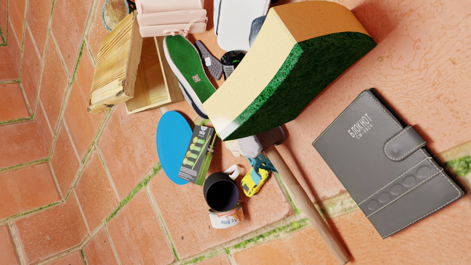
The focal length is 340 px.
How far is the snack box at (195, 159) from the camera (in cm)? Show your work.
Edges: (208, 126), (189, 182)
True span across the view ≈ 15.3 cm
Span in pixels = √((208 − 189)² + (182 − 126)²) = 59 px
Distance from the camera = focal length × true span / span in pixels = 340 × 15.3 / 59 = 88.2 cm
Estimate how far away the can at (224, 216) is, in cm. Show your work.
Edges: (210, 220), (243, 211)
True span across the view ≈ 8.7 cm
Span in pixels = √((243 − 210)² + (220 − 211)²) = 34 px
Distance from the camera = focal length × true span / span in pixels = 340 × 8.7 / 34 = 87.0 cm
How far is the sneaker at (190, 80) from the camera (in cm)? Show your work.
Edges: (167, 35), (208, 118)
True span across the view ≈ 23.2 cm
Span in pixels = √((208 − 167)² + (118 − 35)²) = 93 px
Distance from the camera = focal length × true span / span in pixels = 340 × 23.2 / 93 = 84.8 cm
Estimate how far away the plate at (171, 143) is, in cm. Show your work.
Edges: (176, 111), (170, 180)
True span across the view ≈ 20.8 cm
Span in pixels = √((176 − 170)² + (180 − 111)²) = 69 px
Distance from the camera = focal length × true span / span in pixels = 340 × 20.8 / 69 = 102.5 cm
